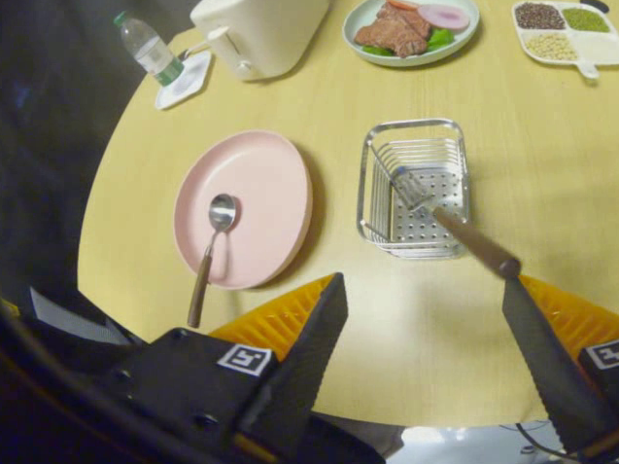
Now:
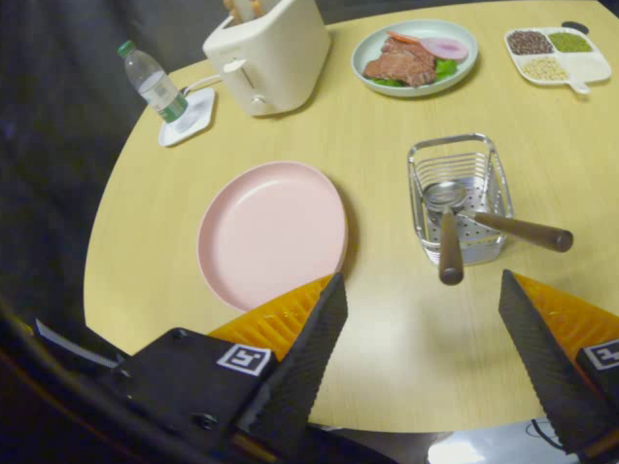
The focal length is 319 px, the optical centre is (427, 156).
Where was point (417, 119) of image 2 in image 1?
[402, 91]
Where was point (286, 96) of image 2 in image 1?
[272, 62]
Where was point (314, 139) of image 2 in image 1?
[296, 108]
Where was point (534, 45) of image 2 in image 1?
[545, 19]
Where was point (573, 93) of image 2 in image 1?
[580, 76]
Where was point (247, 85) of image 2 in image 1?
[233, 50]
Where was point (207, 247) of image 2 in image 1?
[183, 217]
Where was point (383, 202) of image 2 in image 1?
[353, 180]
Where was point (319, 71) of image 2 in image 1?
[311, 36]
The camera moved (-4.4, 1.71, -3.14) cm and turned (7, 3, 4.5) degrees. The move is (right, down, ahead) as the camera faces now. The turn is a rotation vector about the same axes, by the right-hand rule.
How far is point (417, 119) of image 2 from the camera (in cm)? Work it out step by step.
In image 1: (402, 91)
Lens distortion: too large to triangulate
Depth by eye ≈ 44.3 cm
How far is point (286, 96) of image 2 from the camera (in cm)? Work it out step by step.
In image 1: (272, 62)
Lens distortion: too large to triangulate
Depth by eye ≈ 44.8 cm
